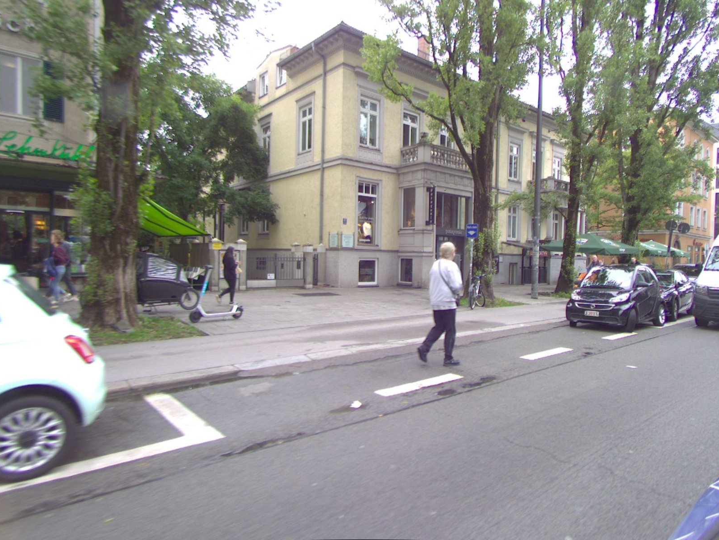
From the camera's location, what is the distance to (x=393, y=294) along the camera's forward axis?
16869 millimetres

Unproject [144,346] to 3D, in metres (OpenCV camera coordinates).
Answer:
(-3.45, 1.18, 7.23)

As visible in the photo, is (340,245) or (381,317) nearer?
(381,317)

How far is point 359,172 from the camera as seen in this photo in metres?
20.1

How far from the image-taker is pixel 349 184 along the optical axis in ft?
64.8

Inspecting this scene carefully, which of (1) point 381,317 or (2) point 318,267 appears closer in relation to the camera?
(1) point 381,317

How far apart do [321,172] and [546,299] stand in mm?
10904

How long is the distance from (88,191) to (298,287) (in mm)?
10903

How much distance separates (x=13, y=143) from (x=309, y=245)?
990 cm

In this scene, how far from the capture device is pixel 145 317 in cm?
877

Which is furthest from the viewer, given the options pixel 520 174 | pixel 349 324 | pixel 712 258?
pixel 520 174

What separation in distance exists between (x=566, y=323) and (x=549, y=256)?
59.1 feet

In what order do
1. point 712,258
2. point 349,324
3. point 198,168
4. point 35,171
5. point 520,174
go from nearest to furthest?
point 349,324 → point 712,258 → point 35,171 → point 198,168 → point 520,174

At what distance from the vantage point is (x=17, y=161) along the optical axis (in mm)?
11612

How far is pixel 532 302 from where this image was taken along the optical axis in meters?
15.8

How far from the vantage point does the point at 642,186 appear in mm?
20559

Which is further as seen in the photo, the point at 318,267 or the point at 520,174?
the point at 520,174

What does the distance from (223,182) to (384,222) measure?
36.5 ft

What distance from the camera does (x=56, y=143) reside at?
1297 cm

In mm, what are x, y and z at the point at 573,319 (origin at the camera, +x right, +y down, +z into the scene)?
(5267, 1160, 10909)

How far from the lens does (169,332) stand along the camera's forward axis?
8309 millimetres

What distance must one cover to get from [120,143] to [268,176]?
17.3 m

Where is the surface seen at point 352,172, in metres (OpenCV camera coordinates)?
(-0.32, -4.18, 19.79)
